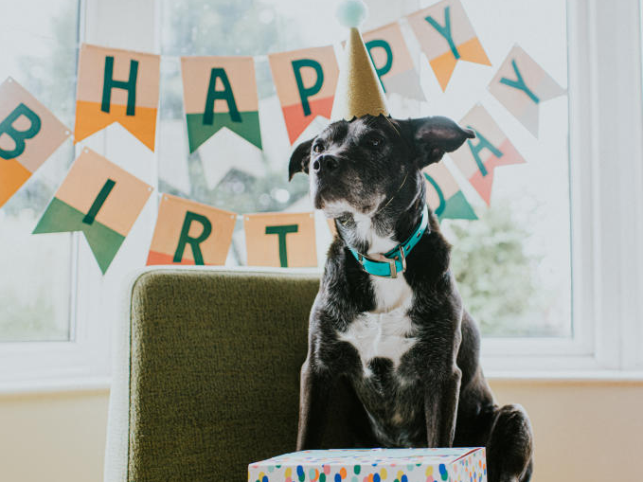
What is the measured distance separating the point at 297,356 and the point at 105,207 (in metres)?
0.68

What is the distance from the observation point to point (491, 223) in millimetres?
2039

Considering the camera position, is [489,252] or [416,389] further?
[489,252]

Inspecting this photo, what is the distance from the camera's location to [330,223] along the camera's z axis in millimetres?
1655

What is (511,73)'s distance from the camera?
1.84m

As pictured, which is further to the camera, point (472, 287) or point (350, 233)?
point (472, 287)

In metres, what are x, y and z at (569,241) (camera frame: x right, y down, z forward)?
(0.79, 0.00, 2.00)

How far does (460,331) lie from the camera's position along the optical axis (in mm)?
1155

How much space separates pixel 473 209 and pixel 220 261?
2.41ft

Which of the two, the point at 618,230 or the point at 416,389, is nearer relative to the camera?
the point at 416,389

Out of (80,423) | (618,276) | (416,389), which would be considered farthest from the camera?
(618,276)

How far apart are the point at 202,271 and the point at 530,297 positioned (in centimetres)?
117

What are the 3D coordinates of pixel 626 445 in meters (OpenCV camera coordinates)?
(0.83, 0.56, 1.69)

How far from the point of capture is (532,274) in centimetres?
201

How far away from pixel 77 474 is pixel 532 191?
1.52 metres

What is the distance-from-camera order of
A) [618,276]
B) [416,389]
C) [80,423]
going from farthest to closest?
[618,276] > [80,423] > [416,389]

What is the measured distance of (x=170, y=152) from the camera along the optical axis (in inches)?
75.9

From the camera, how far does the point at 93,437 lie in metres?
1.61

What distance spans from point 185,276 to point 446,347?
1.66ft

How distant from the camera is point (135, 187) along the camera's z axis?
5.57ft

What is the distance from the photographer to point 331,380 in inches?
44.9

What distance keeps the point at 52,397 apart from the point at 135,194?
20.9 inches

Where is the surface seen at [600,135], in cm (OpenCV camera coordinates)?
(86, -33, 193)
